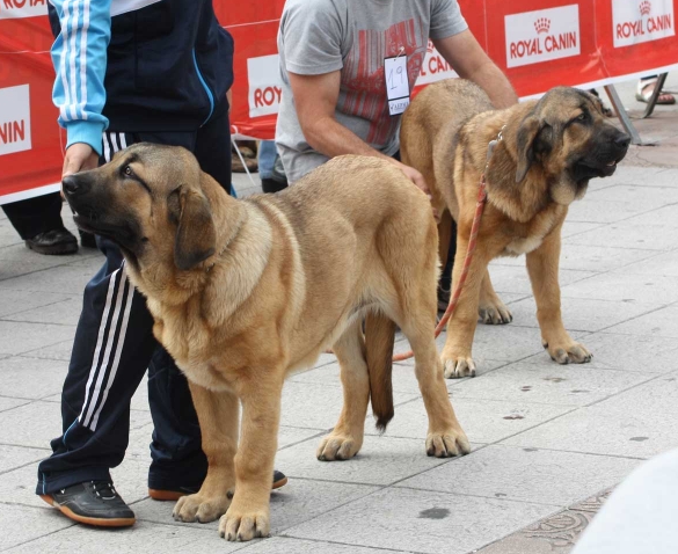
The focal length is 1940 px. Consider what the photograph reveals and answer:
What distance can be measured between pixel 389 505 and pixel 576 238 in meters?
7.65

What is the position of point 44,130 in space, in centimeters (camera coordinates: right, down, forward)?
(-210, -104, 1384)

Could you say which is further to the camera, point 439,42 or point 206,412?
point 439,42

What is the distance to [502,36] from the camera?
18.6 meters

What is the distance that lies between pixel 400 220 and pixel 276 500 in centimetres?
122

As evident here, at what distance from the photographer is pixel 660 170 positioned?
1767 centimetres

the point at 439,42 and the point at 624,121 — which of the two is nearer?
the point at 439,42

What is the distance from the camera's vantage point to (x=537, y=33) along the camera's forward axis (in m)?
19.1

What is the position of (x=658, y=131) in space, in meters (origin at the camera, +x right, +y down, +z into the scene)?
(3.44, -1.56, 20.88)

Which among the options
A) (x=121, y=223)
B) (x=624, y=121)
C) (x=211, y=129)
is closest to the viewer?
(x=121, y=223)

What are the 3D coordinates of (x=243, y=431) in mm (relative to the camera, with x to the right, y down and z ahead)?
(-319, 520, 6523)

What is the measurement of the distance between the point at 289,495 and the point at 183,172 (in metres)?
1.53

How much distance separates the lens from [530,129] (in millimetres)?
9525

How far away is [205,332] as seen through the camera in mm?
6327

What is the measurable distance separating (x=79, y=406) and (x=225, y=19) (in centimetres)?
879

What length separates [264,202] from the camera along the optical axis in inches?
279

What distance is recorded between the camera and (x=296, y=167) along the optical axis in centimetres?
1004

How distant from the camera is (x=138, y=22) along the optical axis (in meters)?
6.76

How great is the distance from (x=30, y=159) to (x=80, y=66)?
7.47m

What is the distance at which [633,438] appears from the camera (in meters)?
7.83

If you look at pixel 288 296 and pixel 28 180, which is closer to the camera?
pixel 288 296

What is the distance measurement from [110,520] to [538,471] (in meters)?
1.68

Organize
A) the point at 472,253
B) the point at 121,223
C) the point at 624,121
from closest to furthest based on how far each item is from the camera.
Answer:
the point at 121,223
the point at 472,253
the point at 624,121
